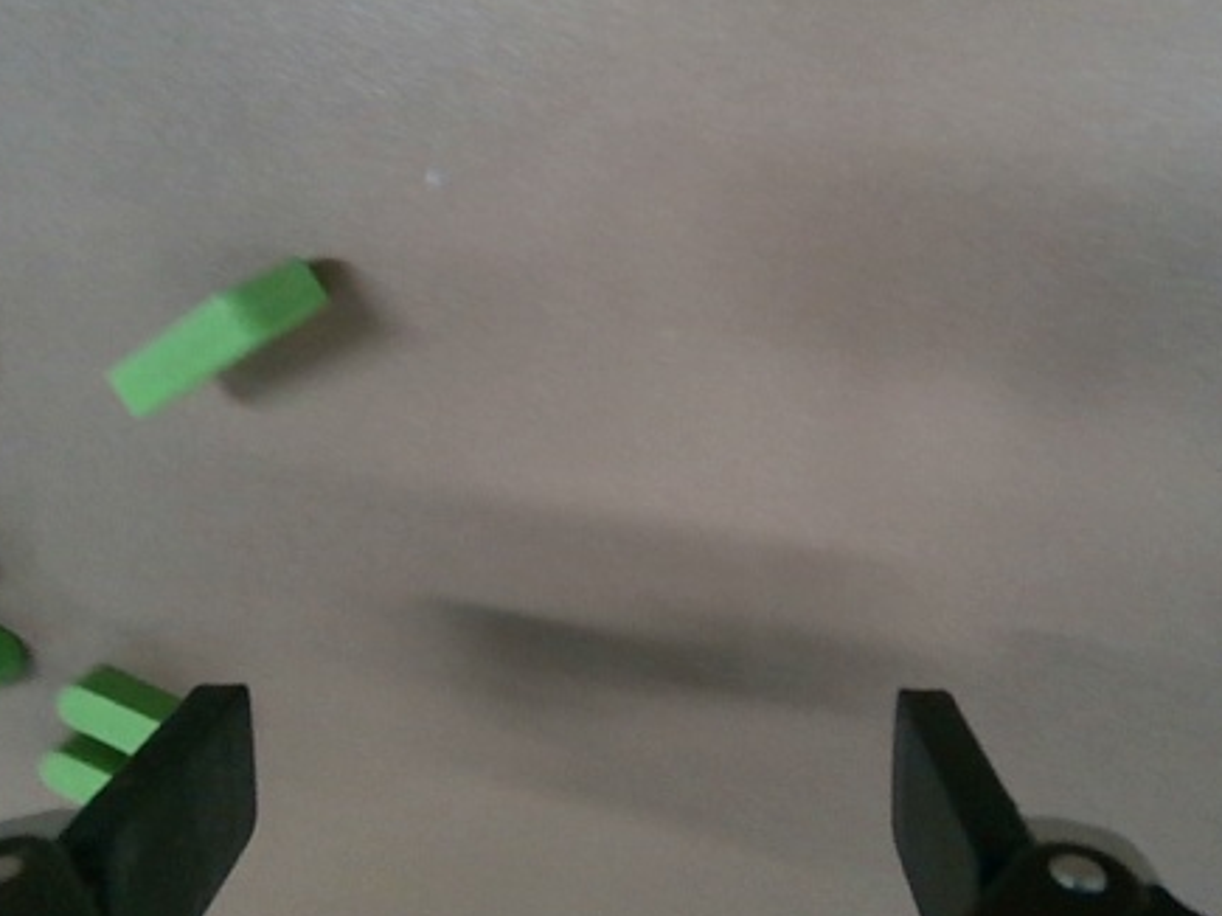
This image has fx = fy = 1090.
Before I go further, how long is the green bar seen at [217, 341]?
1.4 in
